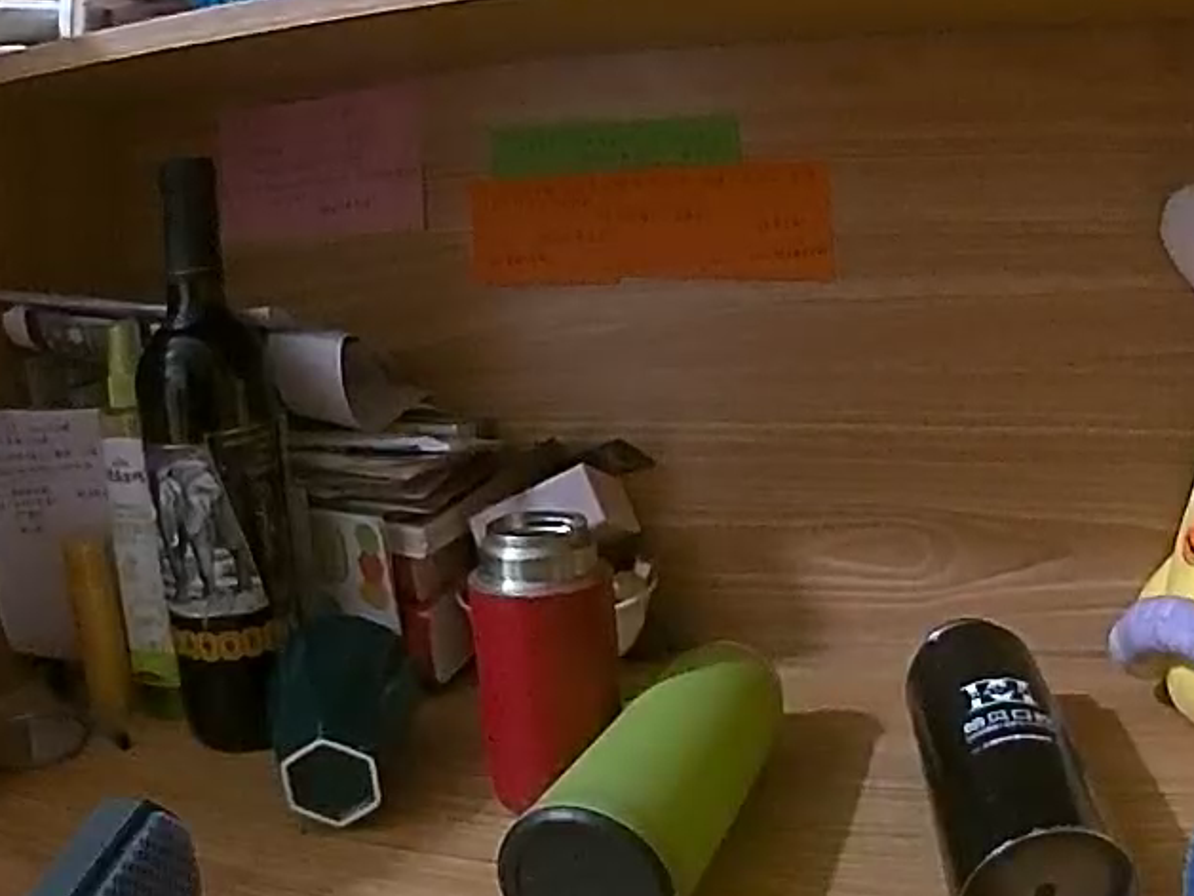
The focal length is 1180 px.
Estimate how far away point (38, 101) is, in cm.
57.3
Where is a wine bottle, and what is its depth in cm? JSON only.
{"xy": [211, 461], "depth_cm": 53.2}
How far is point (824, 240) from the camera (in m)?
0.631
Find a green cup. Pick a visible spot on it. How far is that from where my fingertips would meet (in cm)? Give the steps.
Where the fingertips would meet: at (694, 805), depth: about 12.9 cm
Green cup: at (649, 807), depth: about 39.6 cm
Ahead = object depth - fingertip depth = 39.6 - 12.9 = 26.7 cm
Right of the fingertips: about -1.3 cm
Down from the fingertips: about 7.6 cm
Distance = sqrt(ahead^2 + right^2 + down^2) = sqrt(26.7^2 + (-1.3)^2 + 7.6^2) = 27.8 cm
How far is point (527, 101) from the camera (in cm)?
65.2
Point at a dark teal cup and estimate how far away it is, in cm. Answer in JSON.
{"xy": [345, 721], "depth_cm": 49.0}
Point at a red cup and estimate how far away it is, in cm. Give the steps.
Pixel: (540, 655)
Edge pixels: (474, 661), (617, 646)
Size in pixels = sqrt((617 - 474)^2 + (661 - 646)^2) = 144 px
Real size: about 6.1 cm
Distance from the camera = focal length * real size / size in pixels = 1180 * 6.1 / 144 = 50.0 cm
